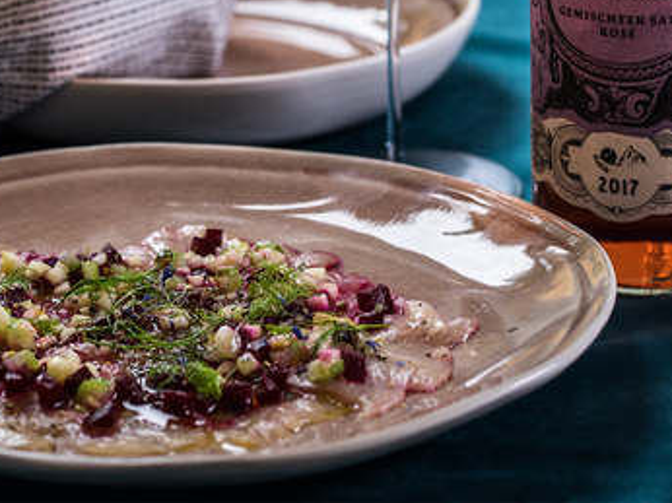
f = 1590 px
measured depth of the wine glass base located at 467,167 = 21.7in
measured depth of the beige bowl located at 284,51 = 26.2in
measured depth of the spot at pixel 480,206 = 18.5in
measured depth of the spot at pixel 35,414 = 15.5in
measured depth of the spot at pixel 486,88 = 25.2in
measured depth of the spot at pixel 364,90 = 22.4in
